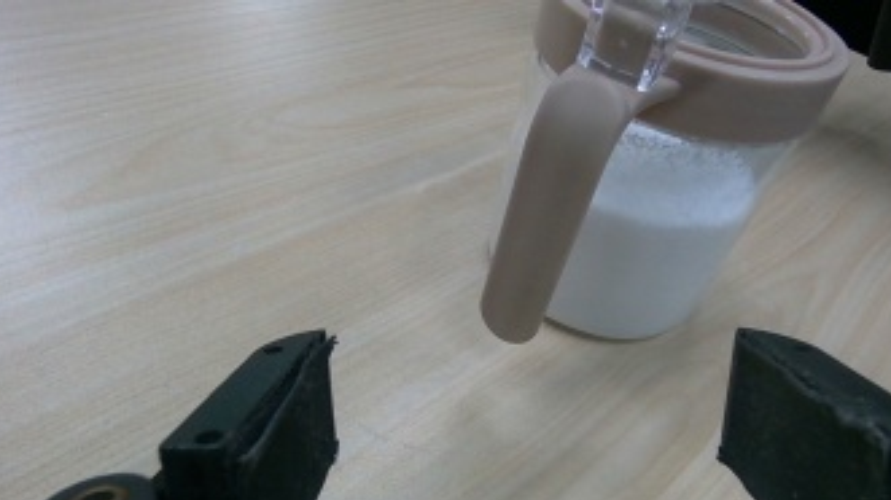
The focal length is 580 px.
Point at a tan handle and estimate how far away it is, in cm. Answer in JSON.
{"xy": [590, 108], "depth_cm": 11.6}
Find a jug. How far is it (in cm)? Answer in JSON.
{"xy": [676, 92], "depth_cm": 12.8}
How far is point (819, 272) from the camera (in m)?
0.24
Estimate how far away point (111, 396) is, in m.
0.15
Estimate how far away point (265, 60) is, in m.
0.28
